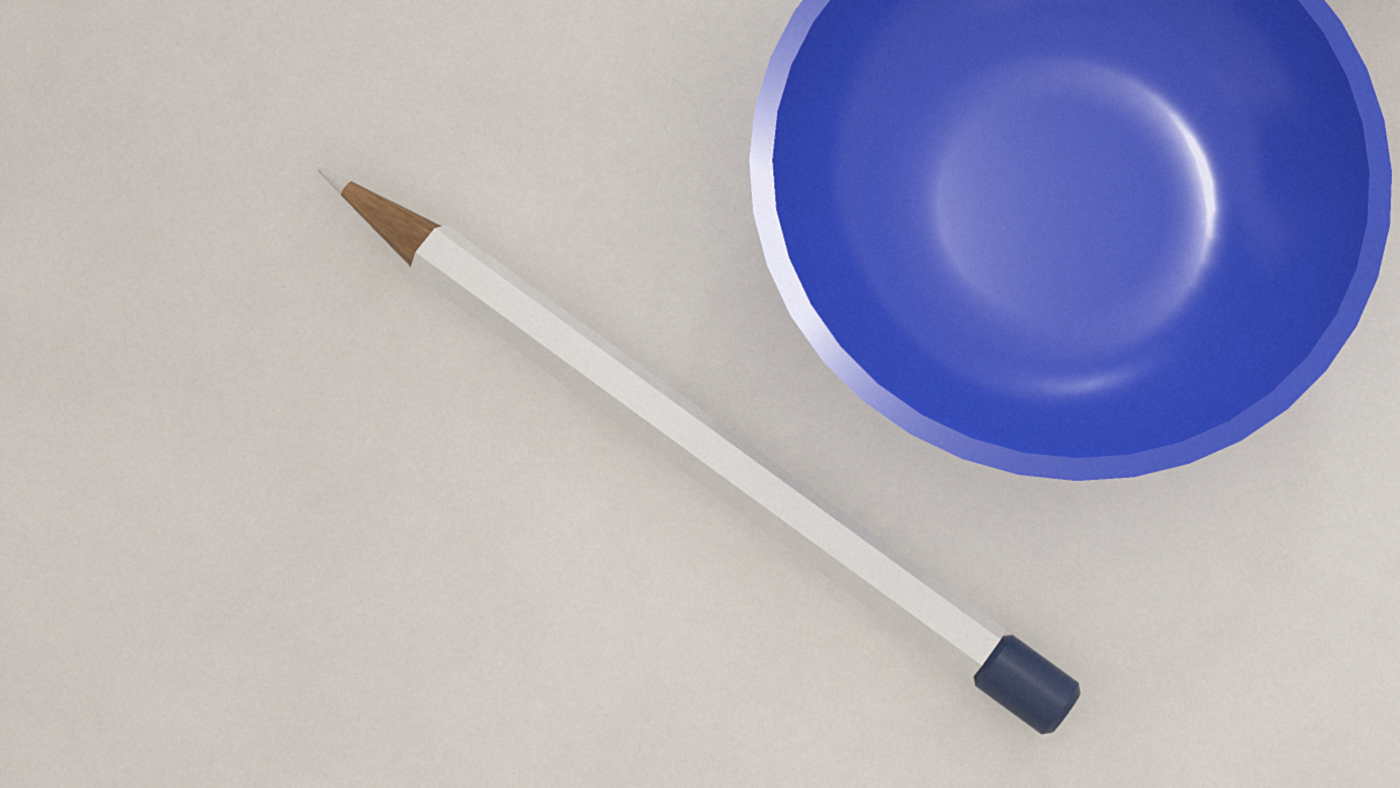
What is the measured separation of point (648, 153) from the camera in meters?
0.316

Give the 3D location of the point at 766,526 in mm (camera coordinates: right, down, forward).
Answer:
(9, 18, 298)

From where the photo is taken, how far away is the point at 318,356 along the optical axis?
309 millimetres

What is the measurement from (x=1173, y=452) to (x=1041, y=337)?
0.097 feet

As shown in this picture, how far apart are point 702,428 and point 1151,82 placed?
0.082 metres

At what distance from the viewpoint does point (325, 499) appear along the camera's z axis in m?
0.304

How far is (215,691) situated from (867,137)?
0.118 meters

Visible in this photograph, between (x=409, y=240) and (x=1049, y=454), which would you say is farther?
(x=409, y=240)

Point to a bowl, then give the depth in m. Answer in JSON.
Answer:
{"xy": [1072, 217], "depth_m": 0.309}

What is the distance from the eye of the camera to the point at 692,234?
1.028 ft

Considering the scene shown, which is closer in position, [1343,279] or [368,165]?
[1343,279]

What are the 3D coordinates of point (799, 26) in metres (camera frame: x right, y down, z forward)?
(0.013, -0.049, 0.298)

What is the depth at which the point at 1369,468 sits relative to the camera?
0.305 m

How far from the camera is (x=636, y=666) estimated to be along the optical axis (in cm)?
29.9

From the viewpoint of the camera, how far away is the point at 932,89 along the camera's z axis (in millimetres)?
313

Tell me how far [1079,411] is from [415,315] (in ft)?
0.305

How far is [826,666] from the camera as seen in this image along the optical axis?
11.77 inches
